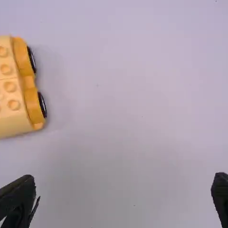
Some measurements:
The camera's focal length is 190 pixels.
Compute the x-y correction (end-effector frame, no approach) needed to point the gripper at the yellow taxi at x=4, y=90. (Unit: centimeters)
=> 10.3 centimeters to the left and 2.3 centimeters up, roughly.
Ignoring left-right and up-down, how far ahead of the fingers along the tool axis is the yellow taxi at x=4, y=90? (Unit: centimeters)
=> The yellow taxi at x=4, y=90: 8.0 centimeters.
